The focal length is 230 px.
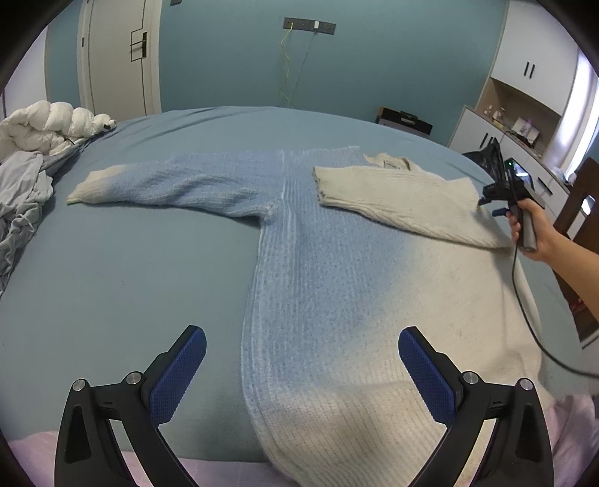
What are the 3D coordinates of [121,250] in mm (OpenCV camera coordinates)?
(-264, -14, 260)

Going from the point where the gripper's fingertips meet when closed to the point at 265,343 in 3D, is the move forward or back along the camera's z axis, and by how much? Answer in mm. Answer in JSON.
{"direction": "forward", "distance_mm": 83}

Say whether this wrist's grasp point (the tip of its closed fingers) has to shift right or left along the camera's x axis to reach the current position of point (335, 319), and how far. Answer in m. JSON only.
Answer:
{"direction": "right", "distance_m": 0.036}

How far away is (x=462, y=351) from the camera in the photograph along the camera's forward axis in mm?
240

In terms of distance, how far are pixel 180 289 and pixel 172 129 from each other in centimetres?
55.7

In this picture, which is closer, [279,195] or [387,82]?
[279,195]

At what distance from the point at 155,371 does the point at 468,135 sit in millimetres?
2240

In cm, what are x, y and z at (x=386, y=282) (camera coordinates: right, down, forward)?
(11.1, 2.9, 29.3)

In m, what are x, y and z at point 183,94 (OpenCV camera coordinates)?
(-0.889, -1.228, 1.221)

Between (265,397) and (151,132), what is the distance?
2.446 feet

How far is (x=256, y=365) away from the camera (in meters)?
0.199

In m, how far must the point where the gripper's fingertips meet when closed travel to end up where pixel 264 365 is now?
0.101

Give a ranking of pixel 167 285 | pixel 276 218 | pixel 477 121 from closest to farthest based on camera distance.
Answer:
pixel 167 285 → pixel 276 218 → pixel 477 121

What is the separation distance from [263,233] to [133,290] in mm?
191

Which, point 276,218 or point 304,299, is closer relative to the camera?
point 304,299

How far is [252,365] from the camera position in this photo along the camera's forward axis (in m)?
0.200

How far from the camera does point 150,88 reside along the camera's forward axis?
1110 mm

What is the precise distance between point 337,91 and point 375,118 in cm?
37.1

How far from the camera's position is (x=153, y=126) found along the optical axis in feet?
1.780

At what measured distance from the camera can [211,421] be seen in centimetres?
16.5

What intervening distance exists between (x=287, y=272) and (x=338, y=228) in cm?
12.0

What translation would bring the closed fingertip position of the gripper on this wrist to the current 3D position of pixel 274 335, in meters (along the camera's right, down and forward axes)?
(-0.028, 0.039, 0.091)

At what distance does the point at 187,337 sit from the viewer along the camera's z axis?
3.55 inches

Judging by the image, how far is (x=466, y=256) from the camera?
35.9 centimetres

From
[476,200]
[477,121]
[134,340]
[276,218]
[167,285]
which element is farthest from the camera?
[477,121]

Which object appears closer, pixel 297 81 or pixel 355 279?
pixel 355 279

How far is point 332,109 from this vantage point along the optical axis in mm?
1446
